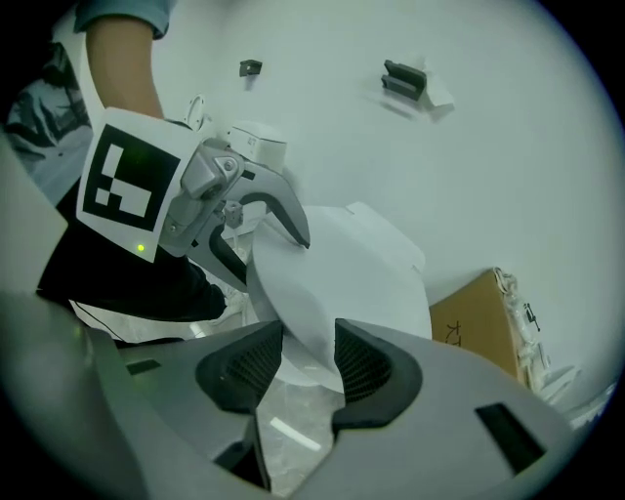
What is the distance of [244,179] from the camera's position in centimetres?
10.7

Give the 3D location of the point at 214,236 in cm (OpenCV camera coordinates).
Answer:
(-8.6, -0.9, 11.7)

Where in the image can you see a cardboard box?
[483, 312]

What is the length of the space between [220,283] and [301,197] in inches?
29.41

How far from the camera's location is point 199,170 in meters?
0.07

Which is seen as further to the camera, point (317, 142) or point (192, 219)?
point (317, 142)

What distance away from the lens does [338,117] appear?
616 millimetres

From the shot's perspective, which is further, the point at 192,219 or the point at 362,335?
the point at 192,219

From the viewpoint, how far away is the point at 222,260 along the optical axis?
12.7 cm

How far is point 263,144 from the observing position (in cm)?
59.7

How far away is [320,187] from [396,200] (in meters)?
0.45

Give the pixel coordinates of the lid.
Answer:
(356, 264)

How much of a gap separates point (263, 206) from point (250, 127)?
1.601 feet

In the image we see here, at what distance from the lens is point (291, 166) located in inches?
36.84

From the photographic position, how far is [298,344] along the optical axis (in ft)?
0.31

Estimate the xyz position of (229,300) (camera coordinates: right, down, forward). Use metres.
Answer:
(-0.436, 0.280, 0.699)

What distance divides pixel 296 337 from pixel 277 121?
1.21m

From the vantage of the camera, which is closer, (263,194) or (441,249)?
(263,194)

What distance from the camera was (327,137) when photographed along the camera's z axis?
70.3cm
